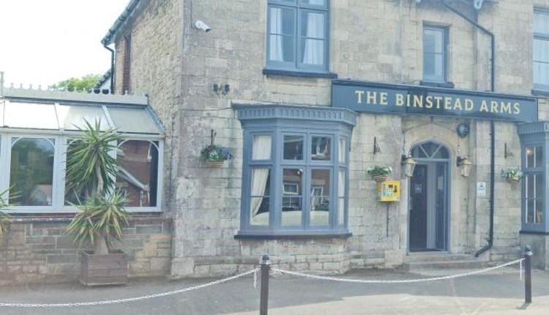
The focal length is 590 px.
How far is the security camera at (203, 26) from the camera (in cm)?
1156.2
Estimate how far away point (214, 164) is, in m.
11.58
